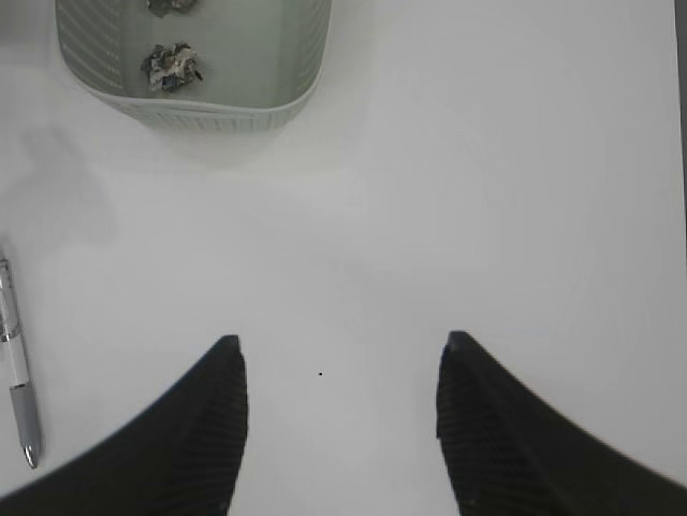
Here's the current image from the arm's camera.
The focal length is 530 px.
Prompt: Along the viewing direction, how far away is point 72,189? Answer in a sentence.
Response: The depth of point 72,189 is 37.3 cm.

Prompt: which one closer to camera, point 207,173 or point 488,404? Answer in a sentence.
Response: Out of point 207,173 and point 488,404, closest to the camera is point 488,404.

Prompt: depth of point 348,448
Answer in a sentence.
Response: The camera is separated from point 348,448 by 38.5 cm.

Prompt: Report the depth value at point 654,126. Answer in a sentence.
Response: The photo places point 654,126 at a depth of 44.0 cm.

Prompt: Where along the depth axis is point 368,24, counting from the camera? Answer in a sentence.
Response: The range from the camera to point 368,24 is 41.3 cm.

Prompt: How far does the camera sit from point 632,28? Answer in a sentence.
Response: In camera coordinates, point 632,28 has a depth of 44.4 cm.

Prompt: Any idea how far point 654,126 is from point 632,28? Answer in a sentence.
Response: Point 654,126 and point 632,28 sit about 8.4 cm from each other.

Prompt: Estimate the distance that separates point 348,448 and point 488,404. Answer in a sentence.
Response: The distance from point 348,448 to point 488,404 is 32.5 cm.

